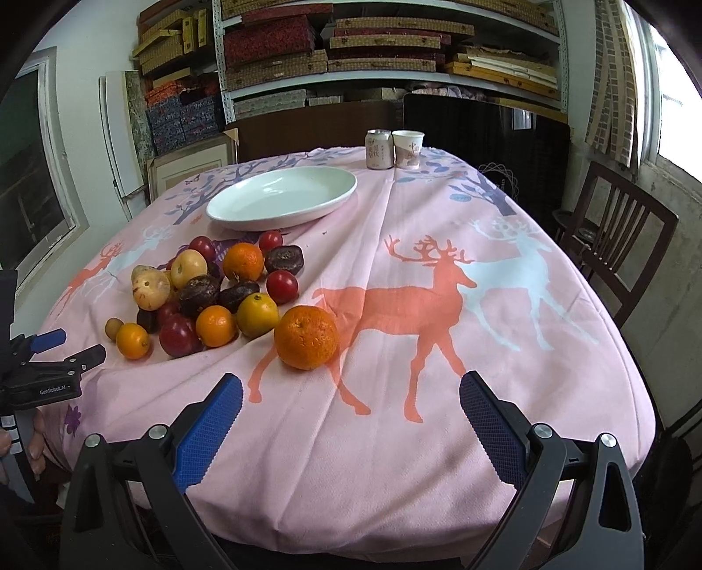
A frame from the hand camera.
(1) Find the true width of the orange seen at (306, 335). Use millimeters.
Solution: 45
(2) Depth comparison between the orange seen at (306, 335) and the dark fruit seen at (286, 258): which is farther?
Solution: dark fruit
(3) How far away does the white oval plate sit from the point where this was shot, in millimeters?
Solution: 456
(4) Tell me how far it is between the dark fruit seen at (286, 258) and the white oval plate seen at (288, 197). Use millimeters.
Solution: 228
